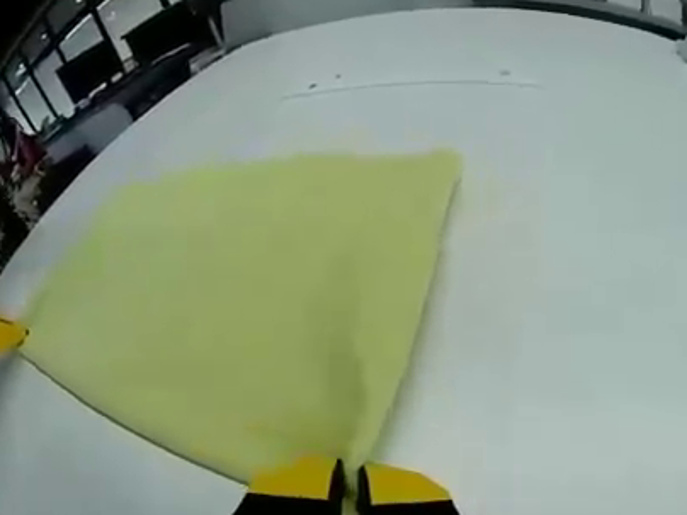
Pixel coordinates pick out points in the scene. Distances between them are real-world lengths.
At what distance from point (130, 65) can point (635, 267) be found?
4328 mm

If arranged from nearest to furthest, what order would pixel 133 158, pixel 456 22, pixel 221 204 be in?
pixel 221 204 → pixel 133 158 → pixel 456 22

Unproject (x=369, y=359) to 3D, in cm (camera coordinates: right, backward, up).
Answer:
(1.1, -14.2, -4.2)

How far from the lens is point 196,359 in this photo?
16.5cm

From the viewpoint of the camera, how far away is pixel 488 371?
13.1cm

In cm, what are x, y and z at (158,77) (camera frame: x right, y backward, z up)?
(-114.2, -183.7, 116.9)

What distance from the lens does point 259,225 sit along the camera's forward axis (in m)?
0.228

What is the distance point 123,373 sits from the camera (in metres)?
0.172

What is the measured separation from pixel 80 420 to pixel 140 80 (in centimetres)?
223.7

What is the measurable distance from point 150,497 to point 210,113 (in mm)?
495

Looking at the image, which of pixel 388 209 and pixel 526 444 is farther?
pixel 388 209

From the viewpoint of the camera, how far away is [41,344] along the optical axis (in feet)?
0.705

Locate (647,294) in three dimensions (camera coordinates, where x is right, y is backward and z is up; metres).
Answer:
(0.150, -0.129, -0.013)

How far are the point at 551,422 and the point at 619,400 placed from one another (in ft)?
0.109

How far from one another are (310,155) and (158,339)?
17.9 centimetres

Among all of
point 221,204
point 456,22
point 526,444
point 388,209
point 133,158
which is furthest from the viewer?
point 456,22

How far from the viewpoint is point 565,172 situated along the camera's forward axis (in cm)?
20.2

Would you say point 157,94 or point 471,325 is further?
point 157,94

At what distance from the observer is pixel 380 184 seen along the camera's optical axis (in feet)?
0.736

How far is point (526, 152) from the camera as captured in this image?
0.741 ft

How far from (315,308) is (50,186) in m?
2.897

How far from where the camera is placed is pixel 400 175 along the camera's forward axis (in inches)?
8.91

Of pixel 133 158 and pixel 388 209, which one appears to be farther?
pixel 133 158
